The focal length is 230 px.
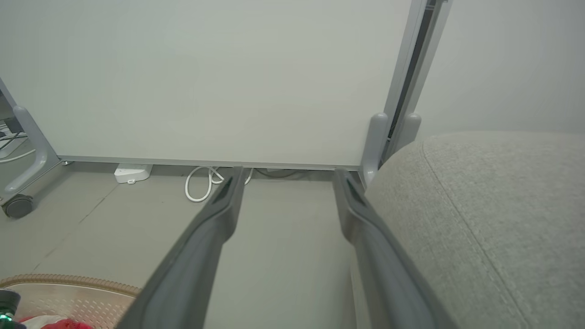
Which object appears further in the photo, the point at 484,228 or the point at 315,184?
the point at 315,184

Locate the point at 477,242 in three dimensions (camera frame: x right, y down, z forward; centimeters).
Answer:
(12.8, 5.4, 14.7)

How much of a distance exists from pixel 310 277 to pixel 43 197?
799 mm

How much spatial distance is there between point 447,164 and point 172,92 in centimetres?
55.6

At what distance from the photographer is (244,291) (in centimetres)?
43.4

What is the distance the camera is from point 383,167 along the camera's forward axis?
1.009ft

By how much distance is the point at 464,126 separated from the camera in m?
0.54

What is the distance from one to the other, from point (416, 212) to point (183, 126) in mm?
560

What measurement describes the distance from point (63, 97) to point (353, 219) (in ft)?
2.54

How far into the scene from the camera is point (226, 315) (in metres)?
0.40

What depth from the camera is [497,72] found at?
0.46 metres

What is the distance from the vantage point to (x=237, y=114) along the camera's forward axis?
0.55m

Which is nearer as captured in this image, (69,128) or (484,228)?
(484,228)

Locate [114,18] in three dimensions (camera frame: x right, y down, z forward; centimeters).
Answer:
(-35.4, -29.2, 43.0)

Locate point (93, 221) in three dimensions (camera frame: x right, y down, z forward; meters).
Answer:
(-0.506, 0.151, 0.557)

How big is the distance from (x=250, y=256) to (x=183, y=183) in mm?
335

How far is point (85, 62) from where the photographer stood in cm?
48.5

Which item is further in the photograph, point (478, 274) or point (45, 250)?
point (45, 250)

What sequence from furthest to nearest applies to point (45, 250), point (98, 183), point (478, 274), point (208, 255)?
point (98, 183) → point (45, 250) → point (478, 274) → point (208, 255)

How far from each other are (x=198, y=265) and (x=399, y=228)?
0.649 feet

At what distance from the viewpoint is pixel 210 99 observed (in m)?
0.53

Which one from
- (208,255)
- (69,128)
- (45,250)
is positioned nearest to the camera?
(208,255)

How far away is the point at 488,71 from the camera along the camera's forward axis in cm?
45.5
